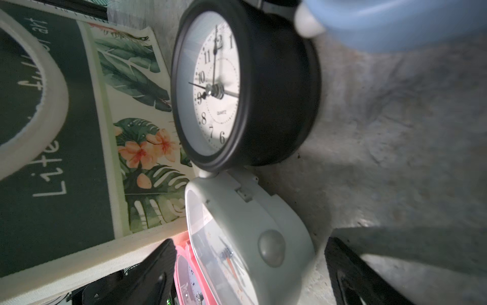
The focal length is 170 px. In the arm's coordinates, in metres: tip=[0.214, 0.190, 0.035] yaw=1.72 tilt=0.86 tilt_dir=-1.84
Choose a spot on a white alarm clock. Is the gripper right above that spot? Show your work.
White alarm clock: at (247, 231)
Going straight down, the gripper lands at: (284, 224)
Error right in the picture ~ 0.007 m, after correcting for the viewing angle (in raw pixels, the point is left of the landing spot)
Error up in the picture ~ 0.016 m, after correcting for the viewing angle (in raw pixels, the point is below the landing spot)
Picture right, in the arm's axes = (cos(yaw), sin(yaw)) = (cos(1.72), sin(1.72)) = (-0.149, 0.989)
Picture up, in the arm's axes = (-sin(yaw), cos(yaw)) = (-0.989, -0.149)
Move = error right * picture right + error up * picture up = 0.007 * (-0.149, 0.989) + 0.016 * (-0.989, -0.149) = (-0.017, 0.005) m
Target = tip + move = (0.214, 0.190) + (-0.017, 0.005) = (0.197, 0.195) m
Length of the move = sqrt((-0.017)**2 + 0.005**2) = 0.018 m
Lined up (within 0.02 m)? 0.018 < 0.02, so yes
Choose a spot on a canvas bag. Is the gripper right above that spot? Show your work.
Canvas bag: at (137, 92)
Going straight down, the gripper lands at: (284, 224)
Error right in the picture ~ -0.173 m
Error up in the picture ~ 0.097 m
Picture right, in the arm's axes = (cos(yaw), sin(yaw)) = (cos(1.72), sin(1.72)) = (-0.149, 0.989)
Picture up, in the arm's axes = (-sin(yaw), cos(yaw)) = (-0.989, -0.149)
Move = error right * picture right + error up * picture up = -0.173 * (-0.149, 0.989) + 0.097 * (-0.989, -0.149) = (-0.070, -0.186) m
Target = tip + move = (0.214, 0.190) + (-0.070, -0.186) = (0.144, 0.004) m
Length of the move = sqrt((-0.070)**2 + (-0.186)**2) = 0.199 m
Lined up (within 0.02 m)? 0.199 >= 0.02, so no
